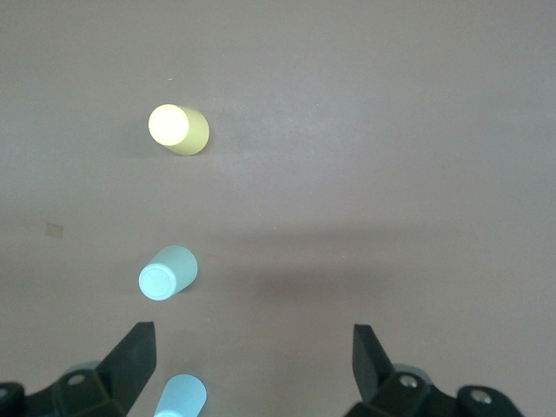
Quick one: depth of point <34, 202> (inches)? 22.3
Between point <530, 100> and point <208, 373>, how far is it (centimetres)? 69.5
